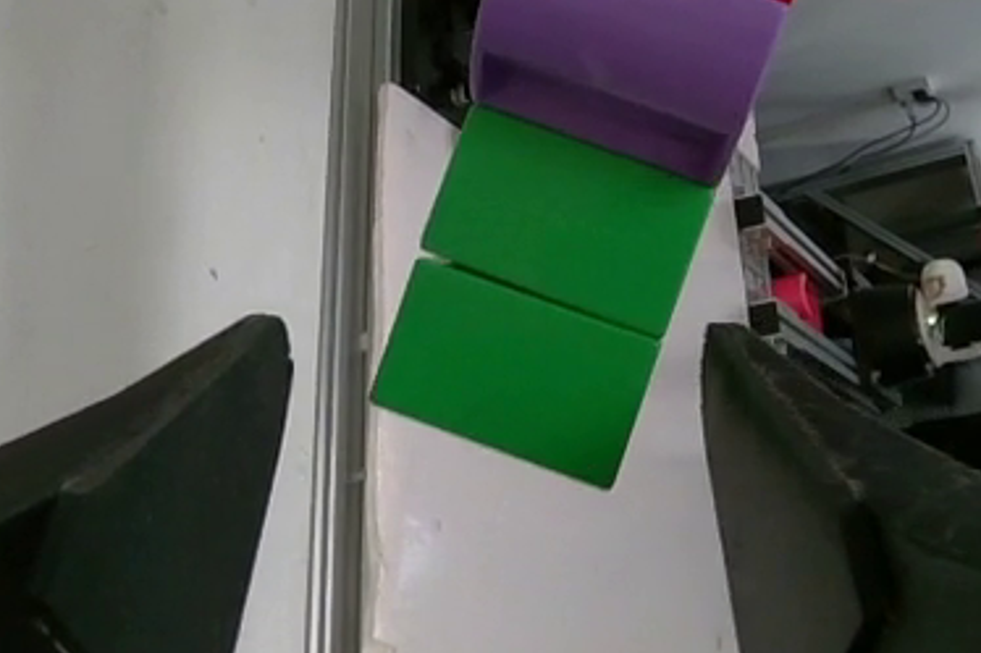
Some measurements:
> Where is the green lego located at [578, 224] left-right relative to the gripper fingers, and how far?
right 1.2 centimetres
